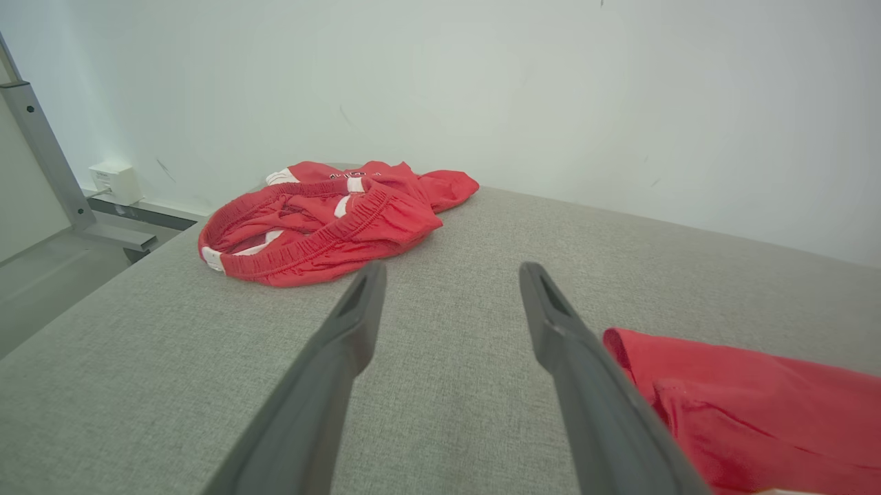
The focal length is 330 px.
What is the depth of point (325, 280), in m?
0.253
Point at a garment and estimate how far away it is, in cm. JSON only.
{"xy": [298, 232], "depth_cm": 28.7}
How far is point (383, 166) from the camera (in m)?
0.420
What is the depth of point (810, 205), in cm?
55.6
